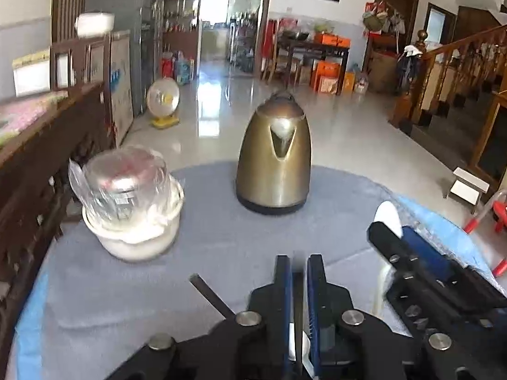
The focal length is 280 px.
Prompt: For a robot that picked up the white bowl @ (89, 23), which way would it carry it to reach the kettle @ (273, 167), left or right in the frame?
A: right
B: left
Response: A

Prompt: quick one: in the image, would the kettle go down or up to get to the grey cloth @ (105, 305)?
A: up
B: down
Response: B

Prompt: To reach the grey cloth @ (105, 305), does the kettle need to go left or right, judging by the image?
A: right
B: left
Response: B

